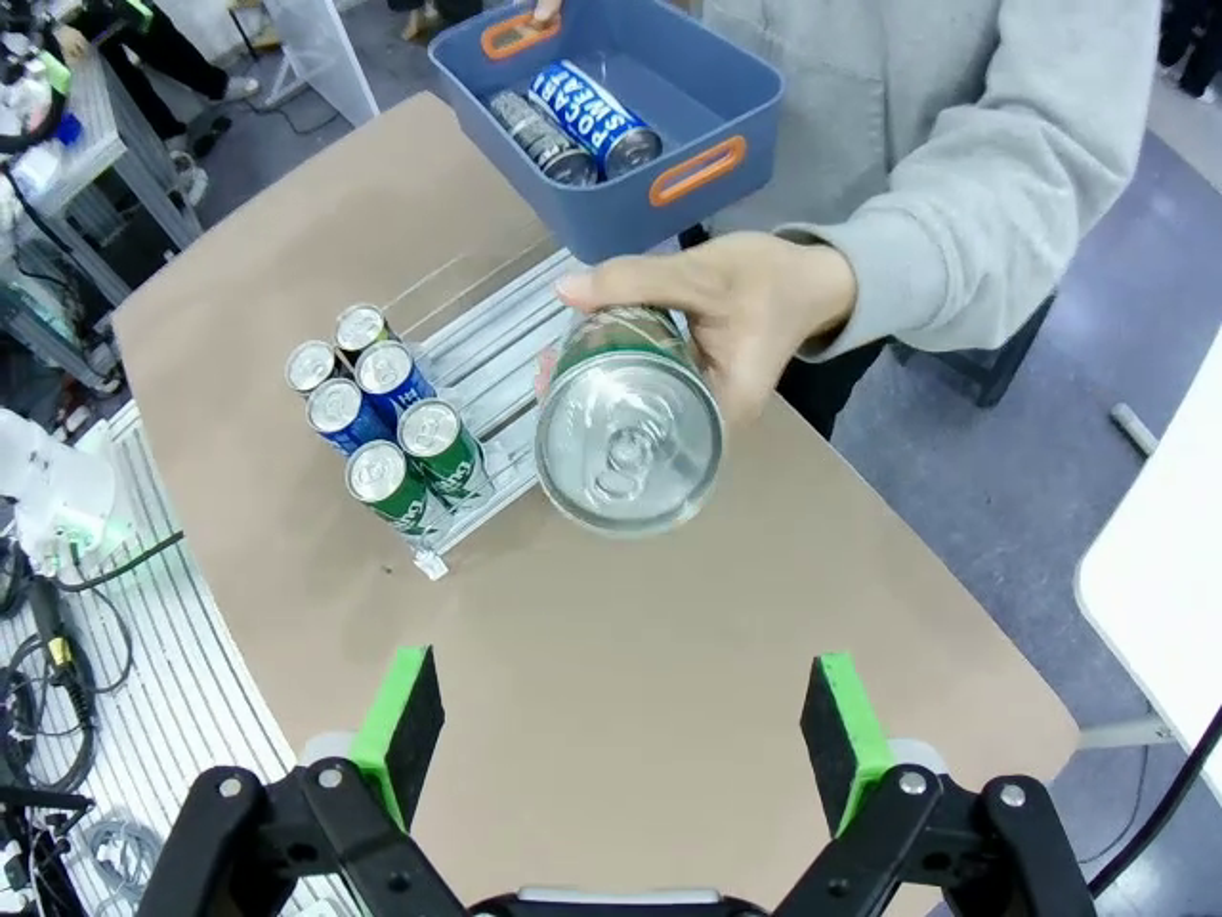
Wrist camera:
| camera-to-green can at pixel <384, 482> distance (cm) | 52 |
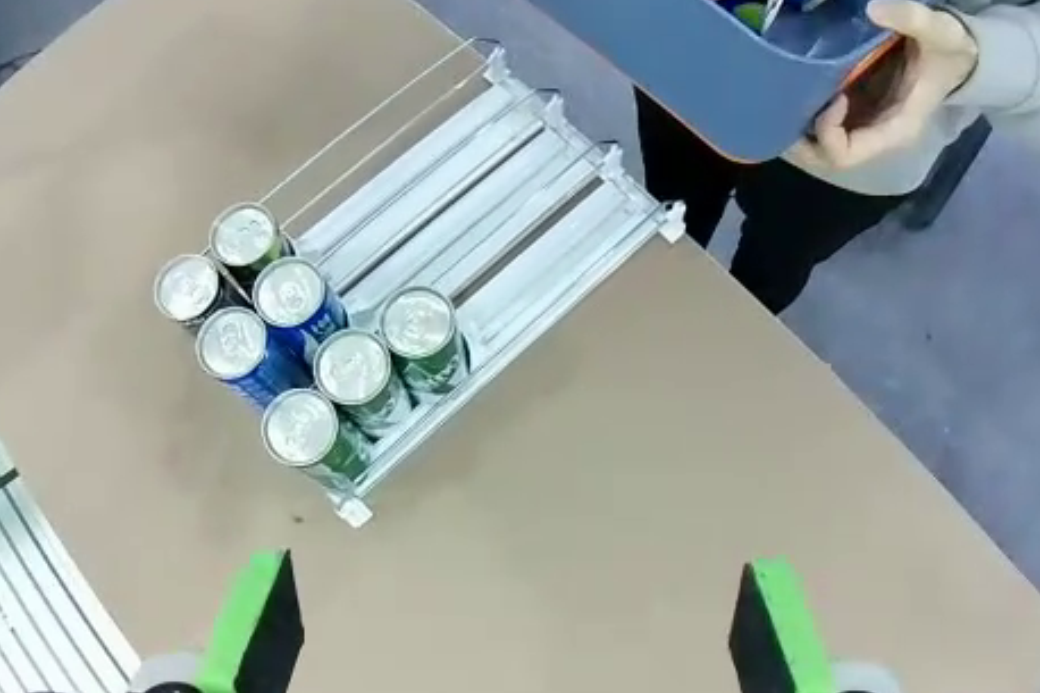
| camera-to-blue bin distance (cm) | 42 |
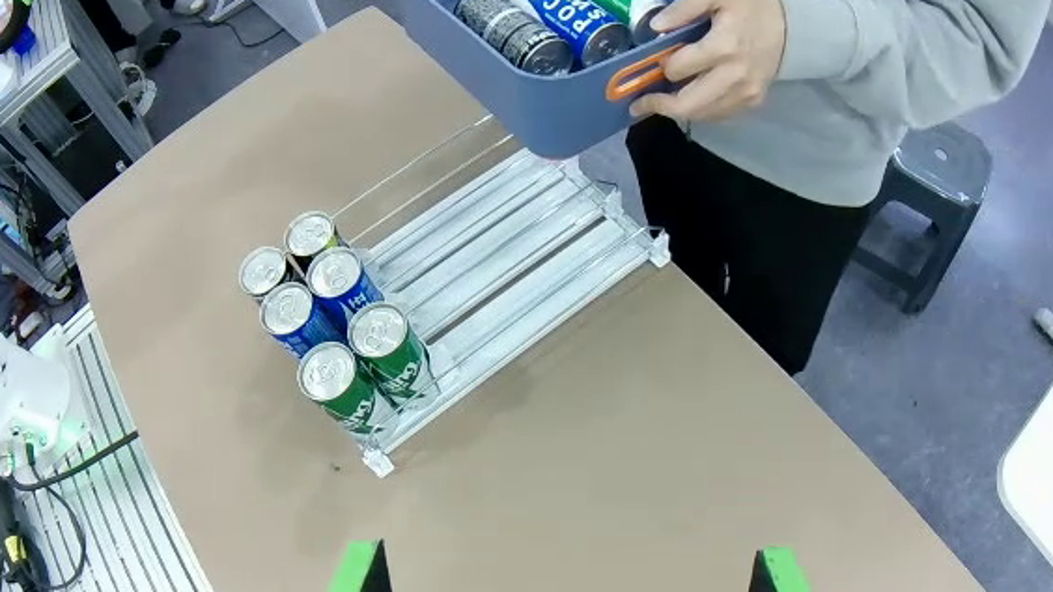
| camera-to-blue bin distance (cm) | 45 |
